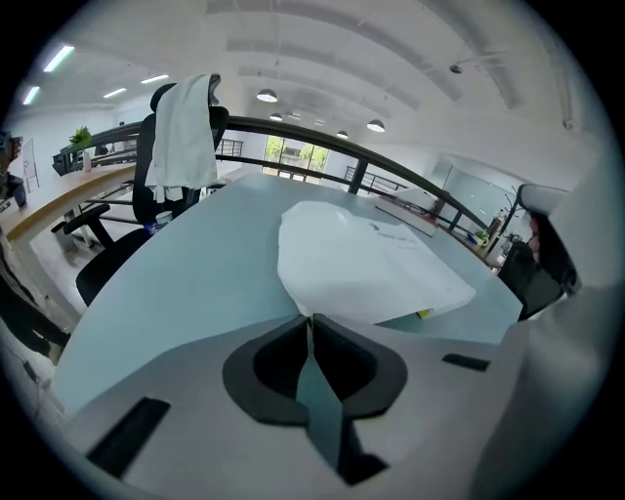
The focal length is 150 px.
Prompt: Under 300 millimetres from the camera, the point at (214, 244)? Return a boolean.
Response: True

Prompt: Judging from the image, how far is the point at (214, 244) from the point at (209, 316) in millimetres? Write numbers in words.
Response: One hundred eight millimetres.

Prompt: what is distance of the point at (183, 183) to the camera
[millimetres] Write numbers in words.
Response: Four hundred twenty-seven millimetres.

